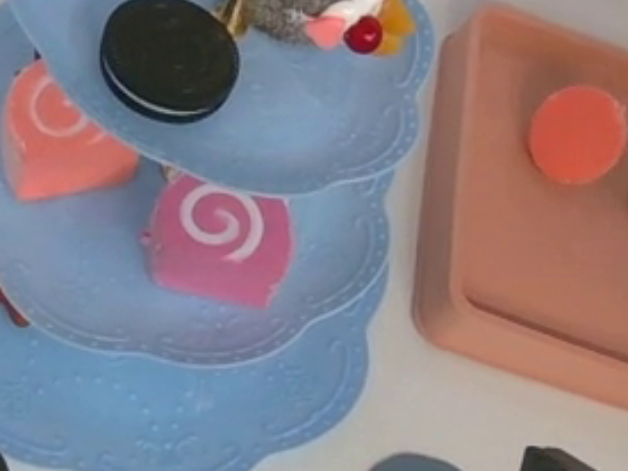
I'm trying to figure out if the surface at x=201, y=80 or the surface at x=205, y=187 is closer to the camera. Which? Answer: It's the surface at x=201, y=80.
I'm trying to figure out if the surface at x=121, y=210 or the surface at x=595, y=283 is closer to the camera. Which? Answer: It's the surface at x=121, y=210.
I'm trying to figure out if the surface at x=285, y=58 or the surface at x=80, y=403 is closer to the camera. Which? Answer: It's the surface at x=285, y=58.
